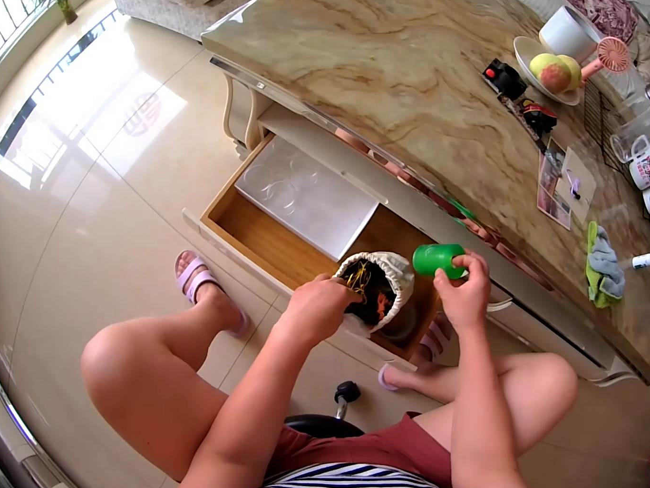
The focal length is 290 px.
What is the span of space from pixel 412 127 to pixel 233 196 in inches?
15.33

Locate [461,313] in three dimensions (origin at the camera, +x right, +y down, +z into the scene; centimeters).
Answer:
(19.1, 10.1, 37.6)

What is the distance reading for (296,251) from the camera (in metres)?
0.606

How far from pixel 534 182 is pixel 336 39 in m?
0.365

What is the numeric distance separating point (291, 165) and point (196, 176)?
0.346 m

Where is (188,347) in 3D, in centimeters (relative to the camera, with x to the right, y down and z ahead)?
(-20.3, 15.0, 37.6)

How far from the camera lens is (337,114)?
354 millimetres

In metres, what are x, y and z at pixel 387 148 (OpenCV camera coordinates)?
(0.077, -0.121, 0.351)

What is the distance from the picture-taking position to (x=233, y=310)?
65.2 cm

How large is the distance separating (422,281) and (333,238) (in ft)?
0.667

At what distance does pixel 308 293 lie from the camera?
378mm

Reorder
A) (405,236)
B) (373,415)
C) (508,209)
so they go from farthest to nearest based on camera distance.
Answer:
(373,415), (405,236), (508,209)

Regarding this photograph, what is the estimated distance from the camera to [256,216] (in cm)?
60.4

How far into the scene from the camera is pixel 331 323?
1.200 feet

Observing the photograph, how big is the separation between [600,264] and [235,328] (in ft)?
2.442

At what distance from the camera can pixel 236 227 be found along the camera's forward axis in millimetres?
597

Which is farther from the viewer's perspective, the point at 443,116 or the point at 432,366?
the point at 432,366

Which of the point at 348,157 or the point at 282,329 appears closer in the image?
the point at 282,329

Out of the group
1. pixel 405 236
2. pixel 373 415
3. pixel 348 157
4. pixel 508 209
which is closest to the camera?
pixel 508 209

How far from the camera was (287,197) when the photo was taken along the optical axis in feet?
1.928

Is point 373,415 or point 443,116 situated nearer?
point 443,116

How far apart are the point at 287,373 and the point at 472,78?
1.632 feet

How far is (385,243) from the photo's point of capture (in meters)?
0.610
